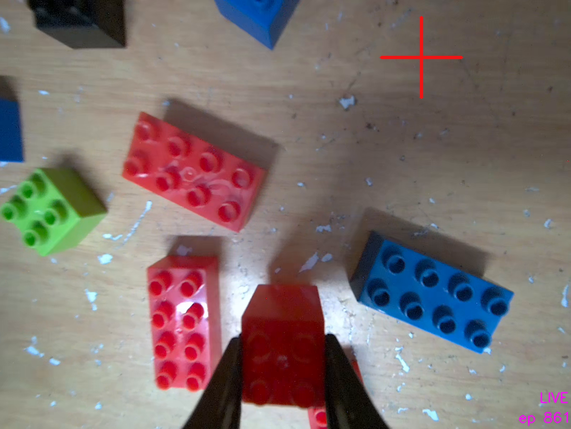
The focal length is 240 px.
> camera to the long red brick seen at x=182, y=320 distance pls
11.9 centimeters
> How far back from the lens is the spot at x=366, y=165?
12.8 centimeters
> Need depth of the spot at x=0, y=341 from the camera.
15.3 centimeters
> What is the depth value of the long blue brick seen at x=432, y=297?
11.6 centimeters
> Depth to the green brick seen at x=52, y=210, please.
11.5 centimeters
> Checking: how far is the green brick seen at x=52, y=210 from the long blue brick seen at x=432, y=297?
18.9 centimeters
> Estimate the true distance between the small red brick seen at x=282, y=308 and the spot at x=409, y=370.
9.9 centimeters
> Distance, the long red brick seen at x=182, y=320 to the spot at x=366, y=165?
12.0 centimeters
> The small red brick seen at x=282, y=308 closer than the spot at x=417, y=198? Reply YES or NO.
YES
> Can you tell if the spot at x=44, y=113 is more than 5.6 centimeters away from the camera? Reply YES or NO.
YES
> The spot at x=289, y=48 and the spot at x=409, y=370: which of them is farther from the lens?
the spot at x=409, y=370
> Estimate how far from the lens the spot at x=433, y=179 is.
12.7 centimeters
